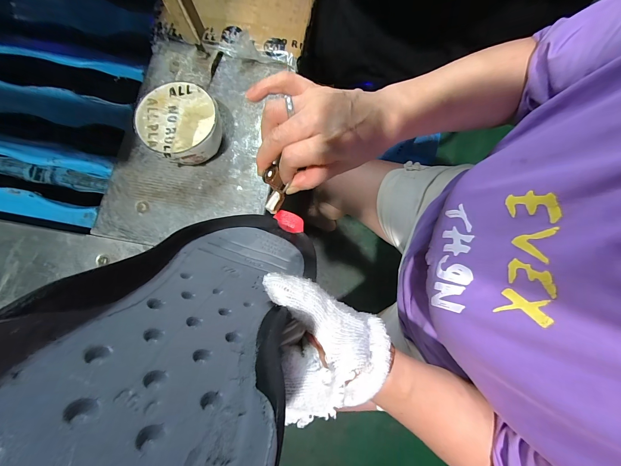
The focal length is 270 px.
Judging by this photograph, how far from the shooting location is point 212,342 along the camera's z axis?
0.125m

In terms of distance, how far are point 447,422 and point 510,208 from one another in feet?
0.636

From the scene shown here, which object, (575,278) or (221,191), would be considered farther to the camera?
(221,191)

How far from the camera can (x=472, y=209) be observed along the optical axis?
0.265 metres

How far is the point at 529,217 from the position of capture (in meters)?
0.218

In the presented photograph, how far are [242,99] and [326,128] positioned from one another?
0.895 ft

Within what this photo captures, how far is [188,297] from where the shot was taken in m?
0.148

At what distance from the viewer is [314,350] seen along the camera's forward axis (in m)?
0.174

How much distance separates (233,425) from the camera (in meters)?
0.093

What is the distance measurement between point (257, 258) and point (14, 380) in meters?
0.165

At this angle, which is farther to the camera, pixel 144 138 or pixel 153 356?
pixel 144 138

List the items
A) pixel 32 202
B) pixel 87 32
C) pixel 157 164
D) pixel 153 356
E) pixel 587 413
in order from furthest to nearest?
pixel 87 32 > pixel 32 202 > pixel 157 164 > pixel 587 413 > pixel 153 356

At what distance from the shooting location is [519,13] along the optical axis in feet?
1.198

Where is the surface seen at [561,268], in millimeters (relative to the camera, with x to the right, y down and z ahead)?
(174, 25, 187)

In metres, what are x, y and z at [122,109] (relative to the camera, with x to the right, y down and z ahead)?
(-0.336, -0.220, 0.482)

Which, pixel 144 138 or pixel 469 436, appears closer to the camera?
pixel 469 436

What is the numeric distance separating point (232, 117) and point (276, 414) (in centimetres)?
42.3

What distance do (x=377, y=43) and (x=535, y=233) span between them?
43.5 cm

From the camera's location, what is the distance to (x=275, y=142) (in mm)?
222

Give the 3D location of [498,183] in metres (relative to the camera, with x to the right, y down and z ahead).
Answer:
(0.173, -0.046, 0.249)

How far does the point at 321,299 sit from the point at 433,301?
160 mm

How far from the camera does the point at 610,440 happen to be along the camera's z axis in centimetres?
14.9

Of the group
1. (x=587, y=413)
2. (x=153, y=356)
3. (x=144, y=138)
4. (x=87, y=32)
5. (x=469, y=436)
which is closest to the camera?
(x=153, y=356)
